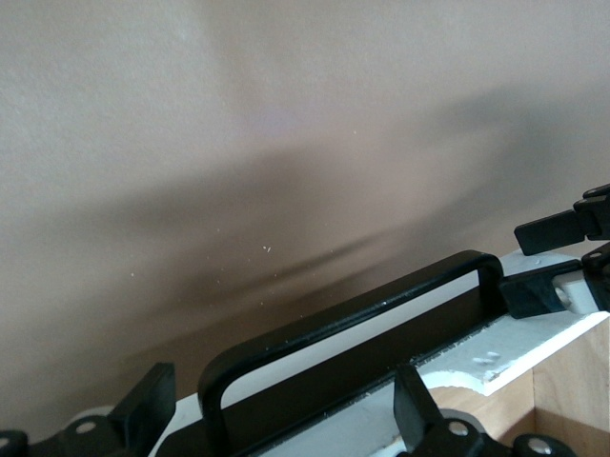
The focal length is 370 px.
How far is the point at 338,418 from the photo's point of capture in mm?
164

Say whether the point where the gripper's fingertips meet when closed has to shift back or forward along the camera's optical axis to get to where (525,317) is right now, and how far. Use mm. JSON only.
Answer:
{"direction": "forward", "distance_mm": 40}

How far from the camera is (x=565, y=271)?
196 millimetres

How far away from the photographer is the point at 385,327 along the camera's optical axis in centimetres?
19.9

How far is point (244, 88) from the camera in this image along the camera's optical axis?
0.860ft

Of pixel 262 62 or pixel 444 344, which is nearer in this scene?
pixel 444 344

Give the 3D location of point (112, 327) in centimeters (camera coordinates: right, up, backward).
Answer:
(-13.4, -6.6, -25.2)

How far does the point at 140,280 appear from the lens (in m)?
0.255

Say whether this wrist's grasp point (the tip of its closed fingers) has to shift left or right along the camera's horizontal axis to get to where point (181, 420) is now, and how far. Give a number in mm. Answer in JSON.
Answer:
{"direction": "left", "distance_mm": 49}

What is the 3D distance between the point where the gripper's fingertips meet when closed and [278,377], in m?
0.017

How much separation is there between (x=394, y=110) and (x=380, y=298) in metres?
0.195

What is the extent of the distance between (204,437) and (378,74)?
288 millimetres

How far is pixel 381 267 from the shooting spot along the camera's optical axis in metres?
0.356

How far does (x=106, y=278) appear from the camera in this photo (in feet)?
0.799

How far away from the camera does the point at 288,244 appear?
0.999 ft

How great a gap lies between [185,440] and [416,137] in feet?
0.977

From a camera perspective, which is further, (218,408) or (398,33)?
(398,33)

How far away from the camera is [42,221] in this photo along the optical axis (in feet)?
0.726

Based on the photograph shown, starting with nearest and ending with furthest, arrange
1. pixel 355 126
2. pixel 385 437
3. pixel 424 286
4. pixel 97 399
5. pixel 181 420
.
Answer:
pixel 385 437, pixel 181 420, pixel 424 286, pixel 97 399, pixel 355 126

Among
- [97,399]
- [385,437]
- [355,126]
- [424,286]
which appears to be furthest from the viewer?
[355,126]

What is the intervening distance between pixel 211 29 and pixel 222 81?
3.3cm

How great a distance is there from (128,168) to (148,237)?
4.7 cm

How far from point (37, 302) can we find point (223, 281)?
11.8 centimetres

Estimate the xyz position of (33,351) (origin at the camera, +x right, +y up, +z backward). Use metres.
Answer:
(-0.173, -0.075, -0.231)

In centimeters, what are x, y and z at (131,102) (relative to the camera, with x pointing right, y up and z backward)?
(-11.2, 8.2, -23.2)

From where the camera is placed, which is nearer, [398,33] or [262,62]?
[262,62]

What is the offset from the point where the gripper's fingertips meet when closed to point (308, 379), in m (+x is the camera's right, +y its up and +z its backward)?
(0.010, -0.009, -0.015)
